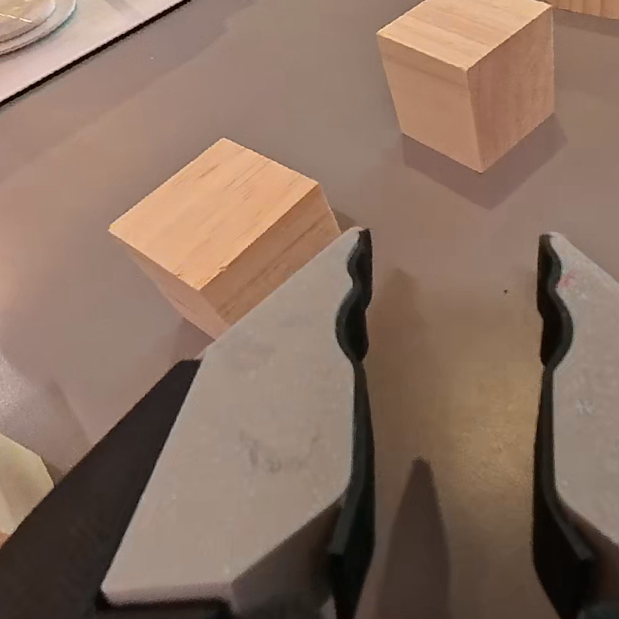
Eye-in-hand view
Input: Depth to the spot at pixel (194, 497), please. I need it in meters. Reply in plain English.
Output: Looking through the camera, the spot at pixel (194, 497) is about 0.079 m away.
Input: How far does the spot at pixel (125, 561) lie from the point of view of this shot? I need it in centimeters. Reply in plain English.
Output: The spot at pixel (125, 561) has a depth from the camera of 7.3 cm.
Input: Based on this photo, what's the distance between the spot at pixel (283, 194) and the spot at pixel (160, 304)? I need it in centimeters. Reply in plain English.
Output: In the real scene, the spot at pixel (283, 194) and the spot at pixel (160, 304) are separated by 8.7 cm, point to point.
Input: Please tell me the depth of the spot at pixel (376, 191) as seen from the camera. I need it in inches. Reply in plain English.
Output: Along the camera's viewing axis, the spot at pixel (376, 191) is 10.3 in out.
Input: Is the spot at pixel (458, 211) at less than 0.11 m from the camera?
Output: No
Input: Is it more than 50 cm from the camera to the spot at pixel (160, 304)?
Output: No
